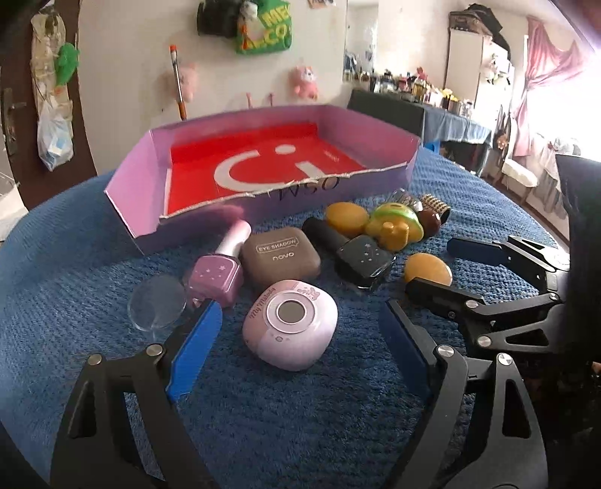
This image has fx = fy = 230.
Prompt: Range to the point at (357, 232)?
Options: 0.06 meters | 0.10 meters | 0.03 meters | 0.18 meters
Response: 0.18 meters

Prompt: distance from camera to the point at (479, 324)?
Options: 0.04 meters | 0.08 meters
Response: 0.08 meters

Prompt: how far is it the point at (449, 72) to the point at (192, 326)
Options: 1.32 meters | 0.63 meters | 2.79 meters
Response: 2.79 meters

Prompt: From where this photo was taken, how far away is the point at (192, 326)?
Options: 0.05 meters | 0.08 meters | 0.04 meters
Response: 0.08 meters

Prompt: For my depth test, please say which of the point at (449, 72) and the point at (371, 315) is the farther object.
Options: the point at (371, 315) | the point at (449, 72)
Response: the point at (449, 72)

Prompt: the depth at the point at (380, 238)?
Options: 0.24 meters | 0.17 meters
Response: 0.17 meters

